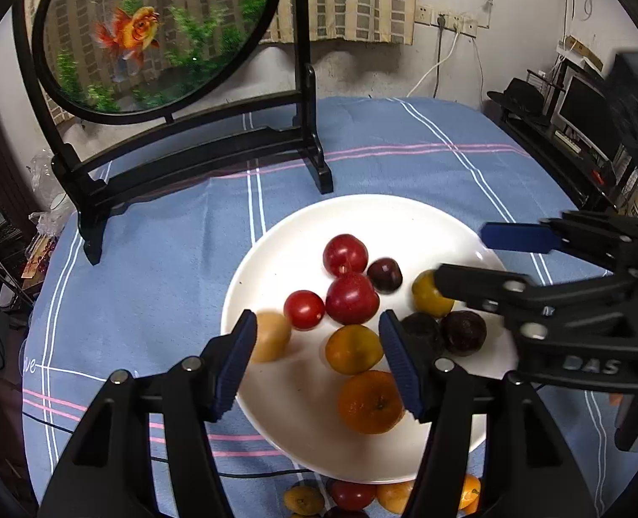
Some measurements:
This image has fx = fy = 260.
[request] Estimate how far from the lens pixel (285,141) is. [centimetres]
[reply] 32
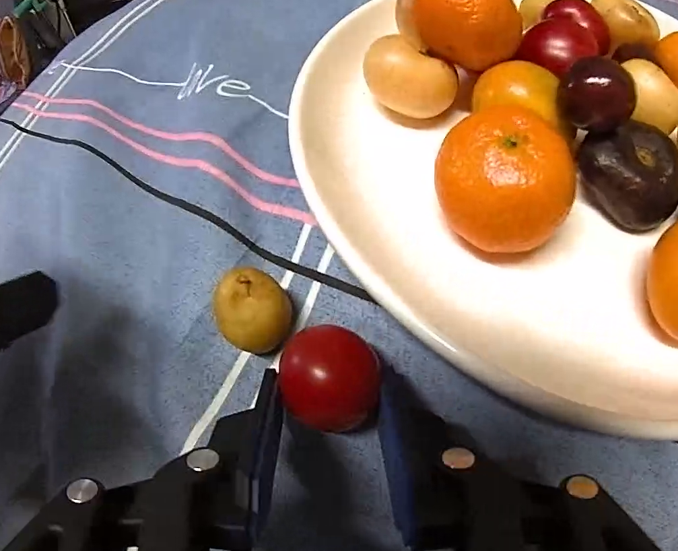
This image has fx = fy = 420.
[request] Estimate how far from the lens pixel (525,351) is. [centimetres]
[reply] 11
